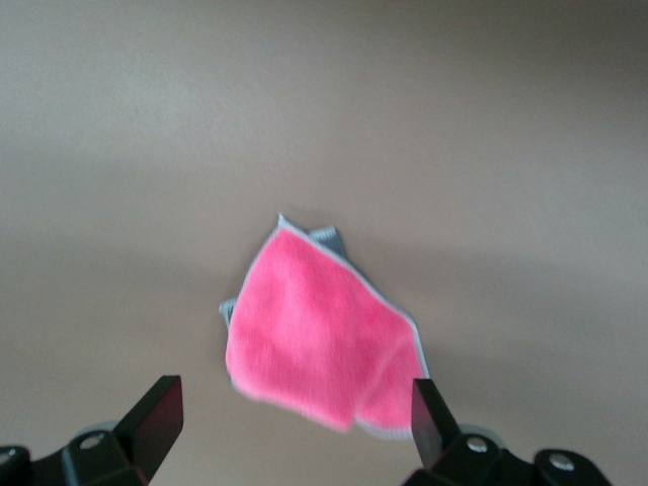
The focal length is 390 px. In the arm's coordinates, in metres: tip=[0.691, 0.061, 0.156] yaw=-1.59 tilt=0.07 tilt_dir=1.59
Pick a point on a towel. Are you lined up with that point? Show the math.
Towel: at (320, 348)
Spot straight below the gripper: (321, 307)
Gap right in the picture: about 0.000 m
Gap up in the picture: about -0.027 m
Picture right, in the arm's axes = (cos(yaw), sin(yaw)) = (cos(-1.59), sin(-1.59)) = (-0.019, -1.000)
Picture up, in the arm's axes = (-sin(yaw), cos(yaw)) = (1.000, -0.019)
Move = gap right * picture right + gap up * picture up = 0.000 * (-0.019, -1.000) + (-0.027) * (1.000, -0.019) = (-0.027, 0.001) m
Goal = tip + move = (0.691, 0.061) + (-0.027, 0.001) = (0.664, 0.062) m
Length of the move = sqrt((-0.027)^2 + 0.001^2) = 0.027 m
Lined up (within 0.02 m)? 0.027 >= 0.02, so no
